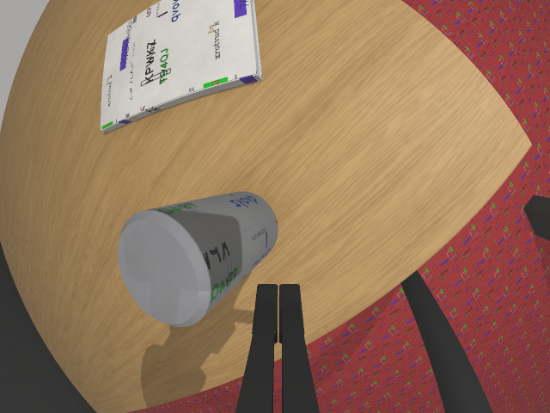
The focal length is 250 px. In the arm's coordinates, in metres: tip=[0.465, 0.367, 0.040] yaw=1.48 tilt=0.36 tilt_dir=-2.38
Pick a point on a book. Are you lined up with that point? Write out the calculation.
Book: at (178, 57)
Where the gripper would land: (309, 238)
Offset right in the image ≈ -0.131 m
Offset up in the image ≈ 0.181 m
Image right, in the arm's axes = (cos(yaw), sin(yaw)) = (cos(1.48), sin(1.48)) = (0.091, 0.996)
Image up, in the arm's axes = (-sin(yaw), cos(yaw)) = (-0.996, 0.091)
Move = offset right × image right + offset up × image up = -0.131 × (0.091, 0.996) + 0.181 × (-0.996, 0.091) = (-0.192, -0.114) m
New position = tip + move = (0.465, 0.367) + (-0.192, -0.114) = (0.273, 0.253) m
Distance to move = √((-0.192)² + (-0.114)²) = 0.223 m
Lined up (within 0.02 m)? 0.223 ≥ 0.02, so no
